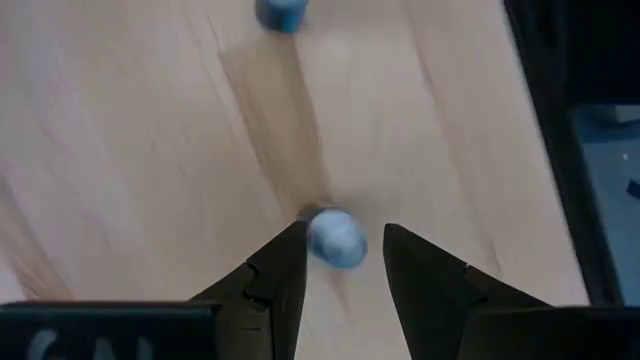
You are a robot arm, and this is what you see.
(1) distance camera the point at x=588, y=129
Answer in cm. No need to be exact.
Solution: 16 centimeters
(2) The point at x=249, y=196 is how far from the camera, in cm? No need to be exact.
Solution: 13 centimeters
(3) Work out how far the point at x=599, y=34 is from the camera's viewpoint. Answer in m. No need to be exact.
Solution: 0.16 meters
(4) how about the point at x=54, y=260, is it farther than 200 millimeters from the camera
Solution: nope
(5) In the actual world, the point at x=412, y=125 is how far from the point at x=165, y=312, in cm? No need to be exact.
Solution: 13 centimeters
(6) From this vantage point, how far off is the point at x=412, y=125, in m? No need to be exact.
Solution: 0.15 meters
